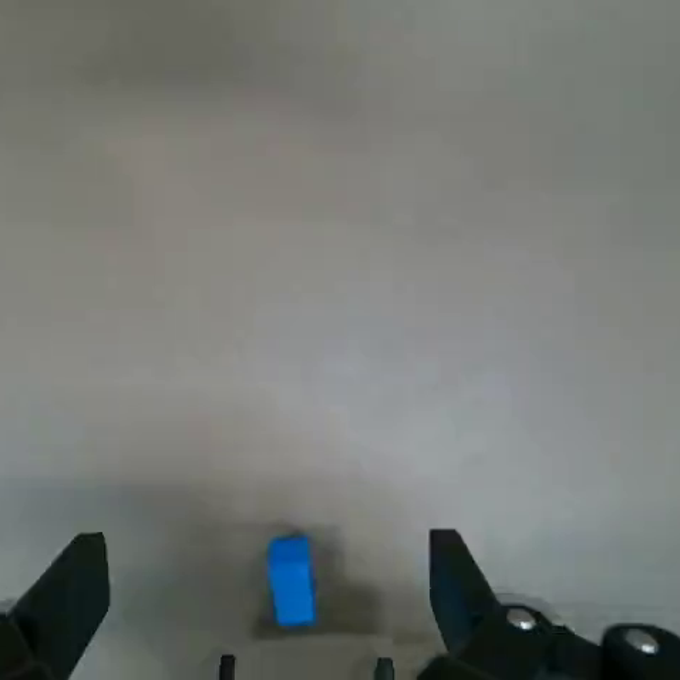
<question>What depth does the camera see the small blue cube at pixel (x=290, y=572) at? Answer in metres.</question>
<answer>About 0.261 metres.</answer>
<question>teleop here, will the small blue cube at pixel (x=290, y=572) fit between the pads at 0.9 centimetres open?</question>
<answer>no</answer>
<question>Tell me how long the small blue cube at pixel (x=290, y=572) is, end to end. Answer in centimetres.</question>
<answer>I'd guess 4.2 centimetres.</answer>
